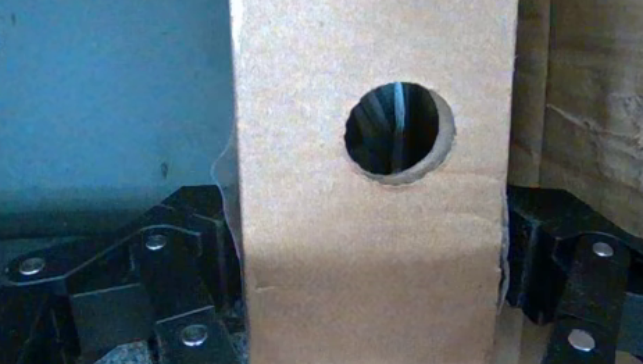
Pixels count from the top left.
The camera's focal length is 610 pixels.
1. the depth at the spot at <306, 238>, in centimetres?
Close to 12.2 centimetres.
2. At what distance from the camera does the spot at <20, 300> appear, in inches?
Approximately 3.9 inches.
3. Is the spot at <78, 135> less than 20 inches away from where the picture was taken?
Yes.
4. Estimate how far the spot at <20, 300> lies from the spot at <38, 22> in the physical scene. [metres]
Approximately 0.199 metres.
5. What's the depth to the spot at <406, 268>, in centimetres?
Depth: 12.5 centimetres.
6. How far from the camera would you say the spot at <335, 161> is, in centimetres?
Looks like 11.9 centimetres.
